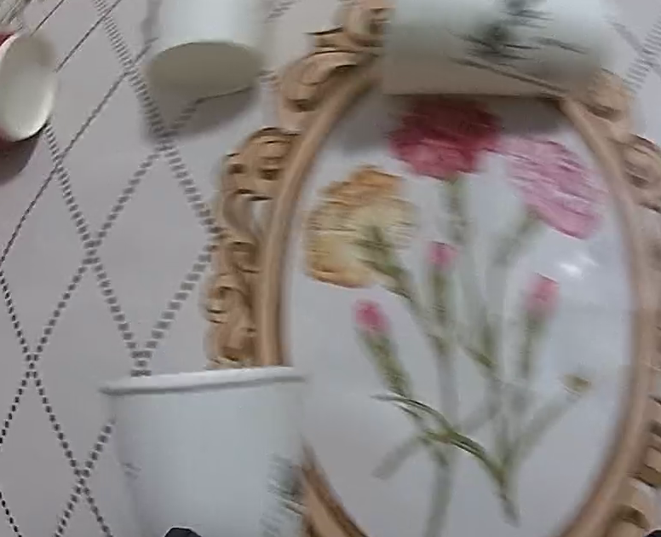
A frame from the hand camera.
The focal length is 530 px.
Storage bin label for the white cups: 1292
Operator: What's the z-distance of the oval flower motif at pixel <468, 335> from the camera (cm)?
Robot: 20.0
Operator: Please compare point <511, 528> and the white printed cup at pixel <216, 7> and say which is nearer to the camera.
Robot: point <511, 528>
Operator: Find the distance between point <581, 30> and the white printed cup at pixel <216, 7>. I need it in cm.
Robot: 14.7
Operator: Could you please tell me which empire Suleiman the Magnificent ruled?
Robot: The Ottoman Empire.
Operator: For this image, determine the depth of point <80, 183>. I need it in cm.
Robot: 25.3
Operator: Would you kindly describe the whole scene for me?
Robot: Several cups, mostly white, rest on a pale surface patterned with dotted lines that form diamonds. An ornate tan frame surrounds a picture of pink, red and yellow flowers with green stems, and one cup lies on its side across the top of it. The view is slightly blurry.
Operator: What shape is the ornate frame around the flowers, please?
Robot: The frame is oval, with scroll-like edges.
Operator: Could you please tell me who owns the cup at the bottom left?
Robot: Sorry, the photo can't show that.
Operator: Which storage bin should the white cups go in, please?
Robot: Bin 1292.
